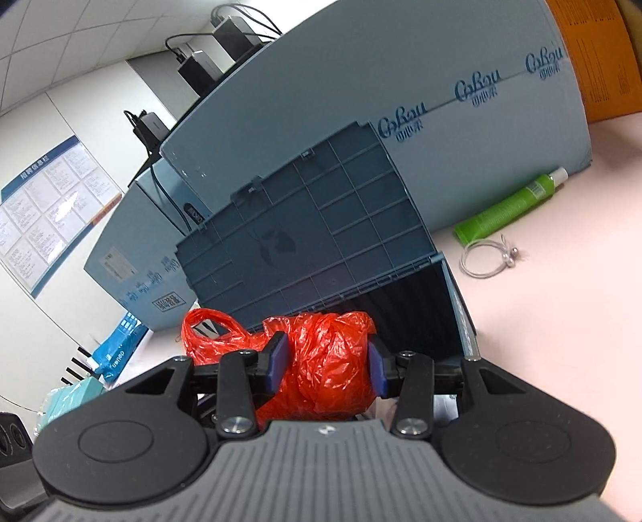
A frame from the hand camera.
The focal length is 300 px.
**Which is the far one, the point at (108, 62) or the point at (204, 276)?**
The point at (108, 62) is deeper.

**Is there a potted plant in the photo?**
No, there isn't one.

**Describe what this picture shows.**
A black and grey gripper holds a red plastic bag by an open dark blue-grey plastic box on a pale pink surface, with a green tube, a pale looped item, large blue-grey boxes and a printed calendar on the wall around it.

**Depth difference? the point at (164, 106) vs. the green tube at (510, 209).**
I'd say 2.421 metres.

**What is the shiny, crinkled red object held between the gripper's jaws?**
It is a red plastic bag.

